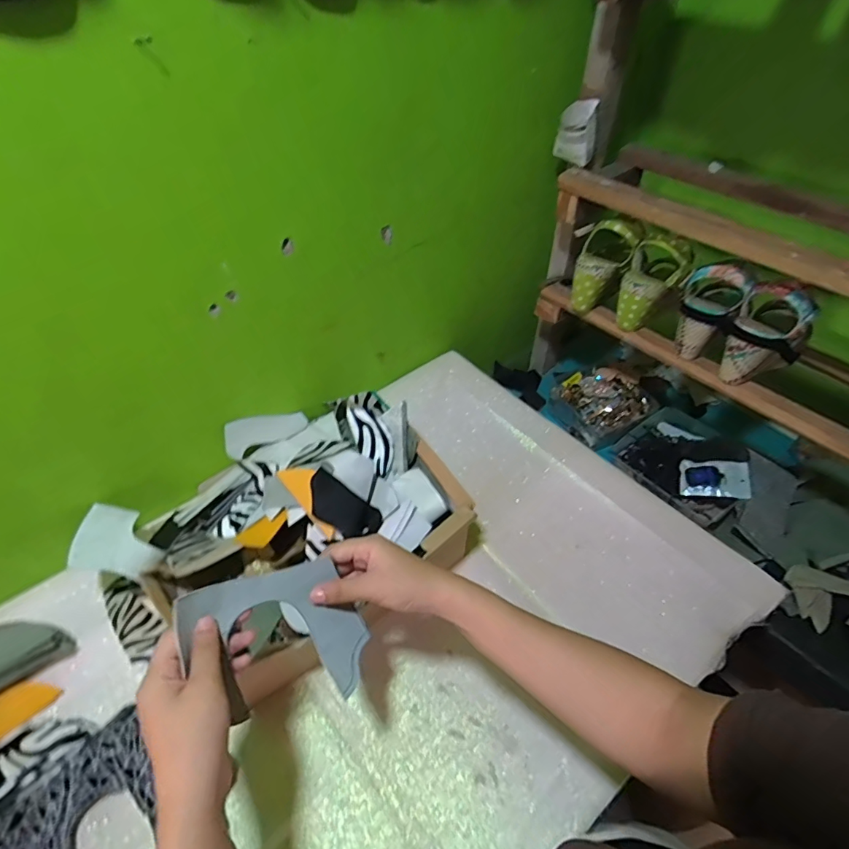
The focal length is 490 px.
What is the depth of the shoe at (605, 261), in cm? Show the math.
Edge pixels: (624, 220), (575, 313)
True size across the view ≈ 16.9 cm
Apparent size = √((624 − 575)² + (313 − 220)²) = 105 px
Depth = focal length × true size ÷ apparent size = 490 × 16.9 ÷ 105 = 78.9 cm
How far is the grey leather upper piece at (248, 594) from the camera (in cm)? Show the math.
Edge pixels: (181, 668), (365, 623)
True size across the view ≈ 14.9 cm
Apparent size = √((365 − 181)² + (668 − 623)²) = 189 px
Depth = focal length × true size ÷ apparent size = 490 × 14.9 ÷ 189 = 38.6 cm
